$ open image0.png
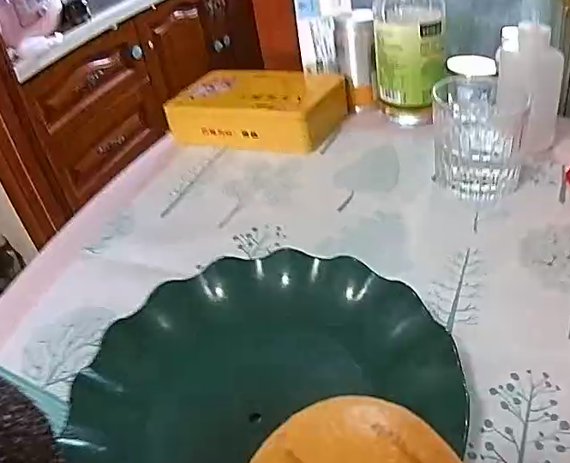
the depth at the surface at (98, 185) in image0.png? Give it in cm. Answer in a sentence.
The depth is 144.9 centimetres.
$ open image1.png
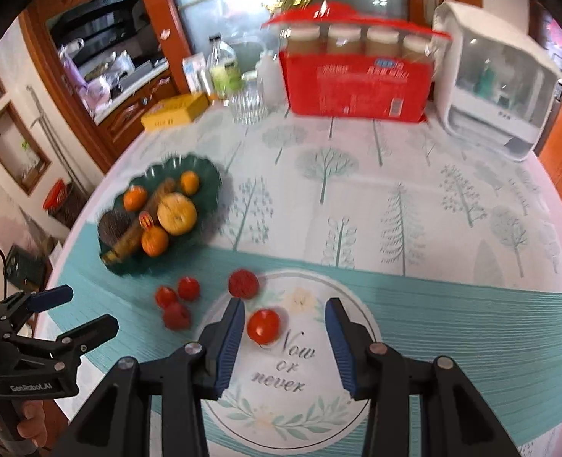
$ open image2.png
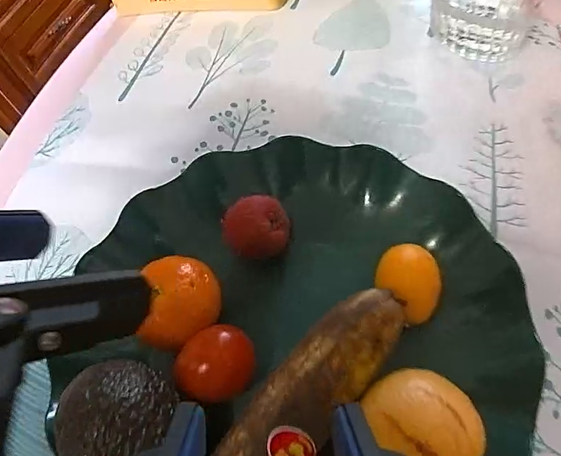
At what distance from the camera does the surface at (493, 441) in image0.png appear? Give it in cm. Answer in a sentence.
Its depth is about 25.6 centimetres.
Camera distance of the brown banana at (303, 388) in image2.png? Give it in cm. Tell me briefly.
About 15.8 centimetres from the camera.
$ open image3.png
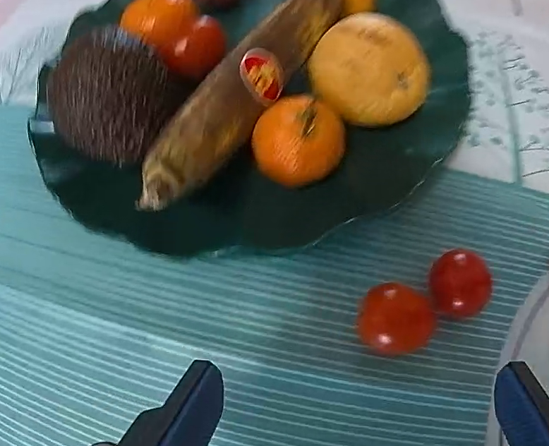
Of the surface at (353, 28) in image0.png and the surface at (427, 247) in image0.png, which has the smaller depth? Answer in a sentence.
That would be the surface at (427, 247) in image0.png.
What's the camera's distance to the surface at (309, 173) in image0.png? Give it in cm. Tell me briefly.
About 49.7 centimetres from the camera.
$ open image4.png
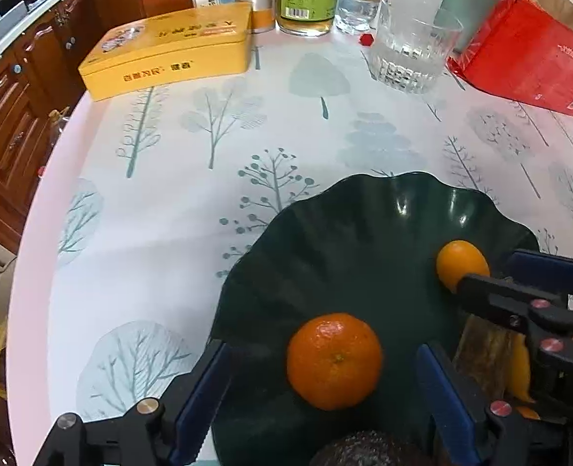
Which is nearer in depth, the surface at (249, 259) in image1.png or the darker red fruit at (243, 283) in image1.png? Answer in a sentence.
The darker red fruit at (243, 283) in image1.png is closer.
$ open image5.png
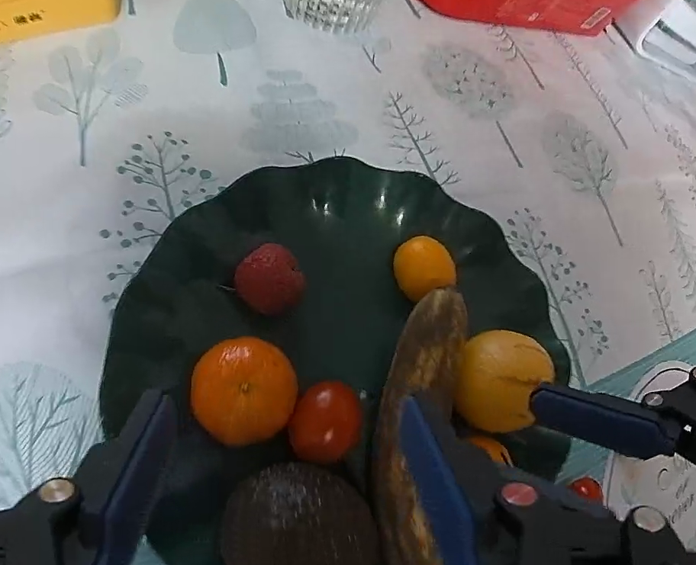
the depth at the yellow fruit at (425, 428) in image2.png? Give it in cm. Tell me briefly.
Looks like 13.2 centimetres.
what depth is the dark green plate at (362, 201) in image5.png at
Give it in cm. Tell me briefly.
25.0 centimetres or so.
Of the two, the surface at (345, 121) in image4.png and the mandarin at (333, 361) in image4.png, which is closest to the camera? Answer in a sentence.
The mandarin at (333, 361) in image4.png is nearer.
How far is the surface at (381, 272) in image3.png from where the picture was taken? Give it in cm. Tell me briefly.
18.4 centimetres, roughly.
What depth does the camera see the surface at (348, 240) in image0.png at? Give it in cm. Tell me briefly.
Somewhere near 40.9 centimetres.
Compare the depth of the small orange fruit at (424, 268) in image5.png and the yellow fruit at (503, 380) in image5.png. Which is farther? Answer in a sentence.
The small orange fruit is the farther one.
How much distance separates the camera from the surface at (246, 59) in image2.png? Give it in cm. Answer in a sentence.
The surface at (246, 59) in image2.png sits about 32.4 centimetres away.
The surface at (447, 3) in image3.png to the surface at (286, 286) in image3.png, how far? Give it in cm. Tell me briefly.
roughly 23.4 centimetres
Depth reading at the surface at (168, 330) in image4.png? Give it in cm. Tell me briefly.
About 16.5 centimetres.
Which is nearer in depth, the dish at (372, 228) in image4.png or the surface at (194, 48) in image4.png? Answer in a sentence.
The nearer one is the dish at (372, 228) in image4.png.
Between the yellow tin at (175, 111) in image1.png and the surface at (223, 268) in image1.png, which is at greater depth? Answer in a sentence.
The more distant is the yellow tin at (175, 111) in image1.png.
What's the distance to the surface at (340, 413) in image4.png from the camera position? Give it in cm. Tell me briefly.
Looks like 13.6 centimetres.
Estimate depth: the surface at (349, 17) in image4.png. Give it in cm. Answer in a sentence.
It's about 31.3 centimetres away.
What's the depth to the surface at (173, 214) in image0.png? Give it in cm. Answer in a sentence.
The surface at (173, 214) in image0.png sits about 48.6 centimetres away.
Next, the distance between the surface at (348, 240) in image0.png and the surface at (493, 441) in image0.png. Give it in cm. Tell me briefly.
roughly 19.8 centimetres
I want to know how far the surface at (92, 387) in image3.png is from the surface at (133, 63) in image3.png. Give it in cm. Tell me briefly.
Straight line: 14.0 centimetres.
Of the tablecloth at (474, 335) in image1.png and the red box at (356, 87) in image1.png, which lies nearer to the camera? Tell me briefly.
Should be the tablecloth.
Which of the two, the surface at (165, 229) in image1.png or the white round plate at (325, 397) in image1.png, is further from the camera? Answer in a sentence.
The surface at (165, 229) in image1.png lies farther out.
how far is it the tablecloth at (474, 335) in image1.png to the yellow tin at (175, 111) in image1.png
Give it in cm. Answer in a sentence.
They're about 71.7 centimetres apart.
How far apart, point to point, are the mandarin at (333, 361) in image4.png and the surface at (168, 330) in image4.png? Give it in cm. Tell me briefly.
Estimated: 10.0 centimetres.
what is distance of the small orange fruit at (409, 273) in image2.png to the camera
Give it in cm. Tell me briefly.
Estimated at 18.6 centimetres.
